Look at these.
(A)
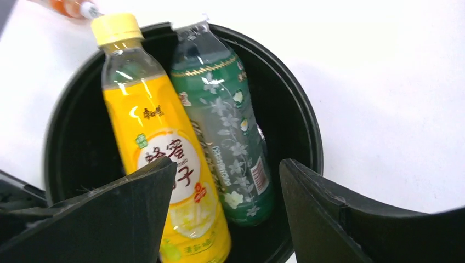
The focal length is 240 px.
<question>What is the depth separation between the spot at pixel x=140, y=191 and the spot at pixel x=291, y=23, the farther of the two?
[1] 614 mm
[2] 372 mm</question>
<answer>[2] 372 mm</answer>
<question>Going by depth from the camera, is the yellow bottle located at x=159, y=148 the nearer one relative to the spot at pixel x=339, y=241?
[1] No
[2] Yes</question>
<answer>[1] No</answer>
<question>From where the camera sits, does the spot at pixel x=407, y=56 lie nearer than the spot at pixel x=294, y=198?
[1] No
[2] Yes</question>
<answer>[1] No</answer>
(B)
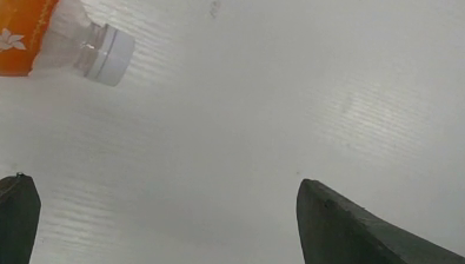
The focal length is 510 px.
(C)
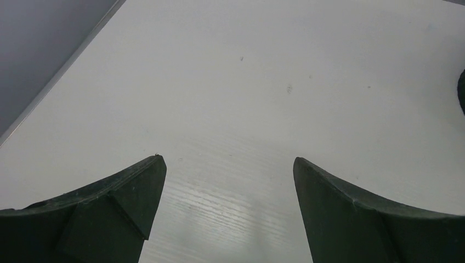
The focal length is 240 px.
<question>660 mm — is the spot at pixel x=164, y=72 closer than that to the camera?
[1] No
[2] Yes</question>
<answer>[2] Yes</answer>
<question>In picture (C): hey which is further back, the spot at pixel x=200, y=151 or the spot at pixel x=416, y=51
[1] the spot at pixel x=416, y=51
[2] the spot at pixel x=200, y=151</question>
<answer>[1] the spot at pixel x=416, y=51</answer>
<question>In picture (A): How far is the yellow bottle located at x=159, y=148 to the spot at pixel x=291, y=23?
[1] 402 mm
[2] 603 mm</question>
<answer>[1] 402 mm</answer>
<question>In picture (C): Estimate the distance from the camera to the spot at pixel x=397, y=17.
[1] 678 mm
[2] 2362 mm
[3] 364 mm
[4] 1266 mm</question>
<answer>[3] 364 mm</answer>
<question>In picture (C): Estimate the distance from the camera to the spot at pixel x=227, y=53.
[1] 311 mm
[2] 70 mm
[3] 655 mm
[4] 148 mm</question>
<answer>[1] 311 mm</answer>
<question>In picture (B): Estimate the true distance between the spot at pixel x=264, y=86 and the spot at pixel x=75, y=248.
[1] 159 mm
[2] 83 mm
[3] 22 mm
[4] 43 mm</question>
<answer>[1] 159 mm</answer>
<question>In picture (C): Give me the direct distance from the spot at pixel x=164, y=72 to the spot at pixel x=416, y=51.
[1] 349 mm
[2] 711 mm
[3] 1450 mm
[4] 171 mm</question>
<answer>[1] 349 mm</answer>
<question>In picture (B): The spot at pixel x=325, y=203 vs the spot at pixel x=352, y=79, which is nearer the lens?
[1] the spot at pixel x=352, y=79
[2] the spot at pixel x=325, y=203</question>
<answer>[2] the spot at pixel x=325, y=203</answer>
